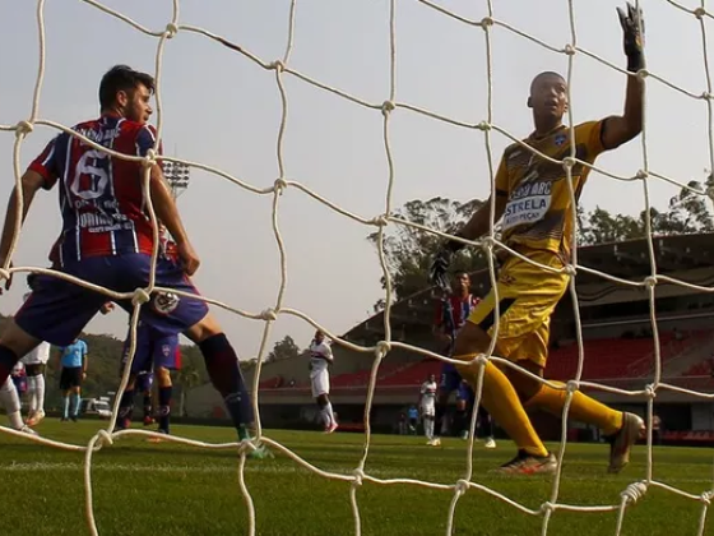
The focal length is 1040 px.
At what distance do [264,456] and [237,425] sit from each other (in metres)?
0.31

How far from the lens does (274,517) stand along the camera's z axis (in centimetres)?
318

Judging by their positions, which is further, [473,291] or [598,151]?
[473,291]

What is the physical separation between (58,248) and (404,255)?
4042 cm

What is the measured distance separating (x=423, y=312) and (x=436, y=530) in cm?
3383

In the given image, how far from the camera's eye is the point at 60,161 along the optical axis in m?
4.43

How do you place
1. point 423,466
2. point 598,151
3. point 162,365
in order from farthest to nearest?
1. point 162,365
2. point 423,466
3. point 598,151

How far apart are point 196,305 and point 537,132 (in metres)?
1.83

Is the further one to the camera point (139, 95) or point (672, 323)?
point (672, 323)

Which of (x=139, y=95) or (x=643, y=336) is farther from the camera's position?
(x=643, y=336)

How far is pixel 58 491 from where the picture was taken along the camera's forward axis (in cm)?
348

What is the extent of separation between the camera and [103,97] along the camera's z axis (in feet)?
15.1

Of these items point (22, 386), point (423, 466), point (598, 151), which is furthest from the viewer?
point (22, 386)

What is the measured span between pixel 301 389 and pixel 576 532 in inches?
1495

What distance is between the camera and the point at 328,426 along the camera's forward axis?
1551cm

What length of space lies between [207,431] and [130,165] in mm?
13188

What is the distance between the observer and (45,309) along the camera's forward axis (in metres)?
4.47

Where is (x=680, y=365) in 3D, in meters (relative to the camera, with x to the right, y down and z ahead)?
(8.94, 2.70, 28.75)

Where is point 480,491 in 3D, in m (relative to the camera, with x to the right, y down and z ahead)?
(0.47, 0.86, 4.00)

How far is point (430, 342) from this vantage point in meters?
39.2

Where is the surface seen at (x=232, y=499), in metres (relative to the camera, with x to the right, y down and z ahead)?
(-0.42, 0.78, 3.48)

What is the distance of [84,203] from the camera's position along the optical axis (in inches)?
177

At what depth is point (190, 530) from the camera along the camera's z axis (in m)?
2.90
